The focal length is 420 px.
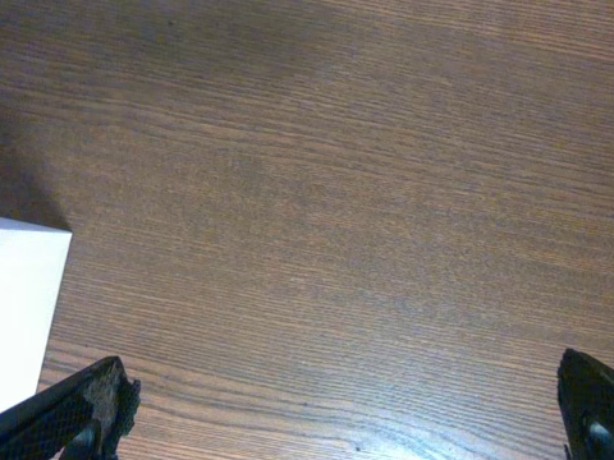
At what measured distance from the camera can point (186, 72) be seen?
27.0cm

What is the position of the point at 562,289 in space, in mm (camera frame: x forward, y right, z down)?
(259, 165, 38)

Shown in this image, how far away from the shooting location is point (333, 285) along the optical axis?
0.26 m

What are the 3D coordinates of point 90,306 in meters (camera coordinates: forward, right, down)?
(0.262, -0.133, 0.047)

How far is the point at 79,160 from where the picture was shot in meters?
0.27

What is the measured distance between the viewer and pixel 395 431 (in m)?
0.26

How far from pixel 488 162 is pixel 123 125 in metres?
0.24

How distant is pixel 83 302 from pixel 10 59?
0.533 feet

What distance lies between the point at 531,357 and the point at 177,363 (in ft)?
0.73

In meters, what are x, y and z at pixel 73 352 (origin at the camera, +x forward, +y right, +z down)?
(0.261, -0.143, 0.075)

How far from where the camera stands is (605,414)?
0.07 m

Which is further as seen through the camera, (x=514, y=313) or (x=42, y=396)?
(x=514, y=313)

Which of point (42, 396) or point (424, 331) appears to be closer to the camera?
point (42, 396)

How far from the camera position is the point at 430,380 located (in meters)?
0.26

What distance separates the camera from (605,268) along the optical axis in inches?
10.22

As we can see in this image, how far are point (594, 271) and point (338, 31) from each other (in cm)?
23.0

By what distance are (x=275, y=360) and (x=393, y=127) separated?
16.6cm

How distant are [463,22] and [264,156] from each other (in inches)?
6.35

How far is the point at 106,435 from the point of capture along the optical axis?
0.09 m

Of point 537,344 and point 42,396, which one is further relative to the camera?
point 537,344

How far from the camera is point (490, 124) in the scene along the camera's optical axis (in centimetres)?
26.6
